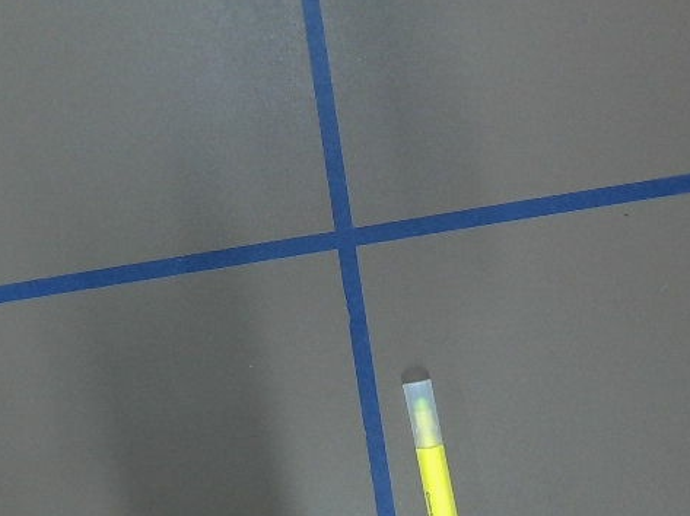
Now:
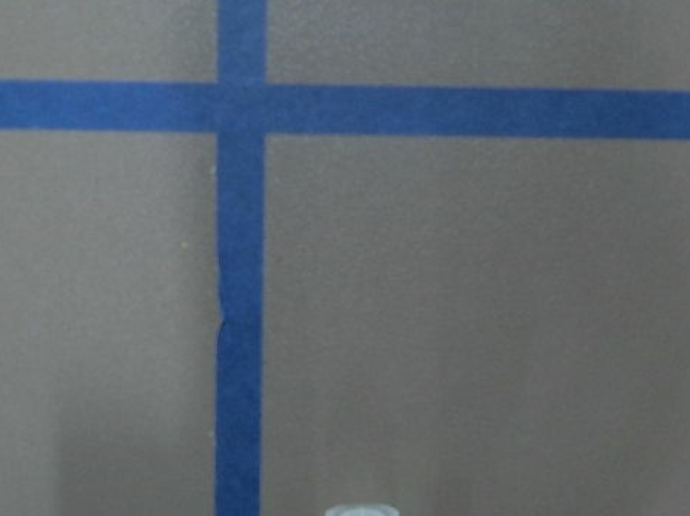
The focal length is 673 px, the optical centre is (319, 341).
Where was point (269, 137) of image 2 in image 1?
[357, 247]
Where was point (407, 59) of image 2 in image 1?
[403, 210]
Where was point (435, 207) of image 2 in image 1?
[423, 262]
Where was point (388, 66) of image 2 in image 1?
[396, 214]
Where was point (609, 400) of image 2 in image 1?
[505, 323]
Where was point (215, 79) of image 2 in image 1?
[334, 230]
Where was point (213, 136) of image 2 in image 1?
[336, 250]
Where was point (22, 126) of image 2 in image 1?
[266, 259]
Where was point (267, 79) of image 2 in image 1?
[353, 226]
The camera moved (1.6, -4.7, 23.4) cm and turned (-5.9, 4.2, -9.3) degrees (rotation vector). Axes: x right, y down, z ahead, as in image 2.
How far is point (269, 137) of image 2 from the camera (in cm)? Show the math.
Match in image 1: (357, 247)
Lens distortion: small
With the camera's turn undone = (357, 247) rotated by (5.9, -4.2, 9.3) degrees = (329, 179)
Shift in x = 329 - 269 = 60 px
Pixels from centre = 329 - 319 = 10 px
Depth = (focal length · move right - pixels from centre · move ahead) / shift = (673 · 1.6 - 10 · 23.4) / 60 = (1076.8 - 234) / 60 = 842.8 / 60 = 14.0 cm
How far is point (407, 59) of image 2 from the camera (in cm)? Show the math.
Match in image 1: (403, 210)
Lens distortion: small
With the camera's turn undone = (403, 210) rotated by (5.9, -4.2, 9.3) degrees = (381, 150)
Shift in y = 150 - 59 = 91 px
Pixels from centre = 150 - 341 = -191 px
Depth = (focal length · move down - pixels from centre · move ahead) / shift = (673 · (-4.7) - (-191) · 23.4) / 91 = (-3163.1 - (-4469.4)) / 91 = 1306.3 / 91 = 14.4 cm
